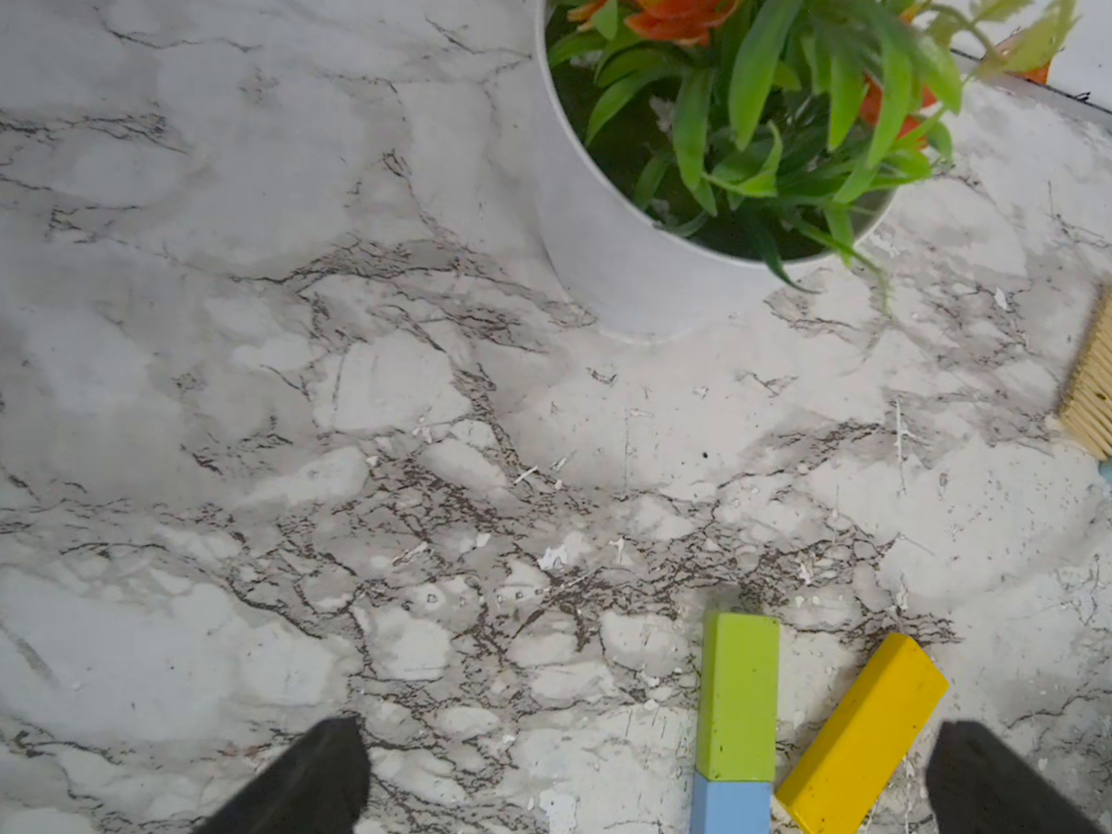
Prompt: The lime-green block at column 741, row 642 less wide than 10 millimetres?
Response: No

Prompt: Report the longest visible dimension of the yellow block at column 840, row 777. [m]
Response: 0.091 metres

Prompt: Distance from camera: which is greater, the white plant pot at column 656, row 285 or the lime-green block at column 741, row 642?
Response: The lime-green block

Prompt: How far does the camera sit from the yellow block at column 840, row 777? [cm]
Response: 26.4 centimetres

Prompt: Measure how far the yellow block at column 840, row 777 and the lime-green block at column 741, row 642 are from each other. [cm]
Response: 6.8 centimetres

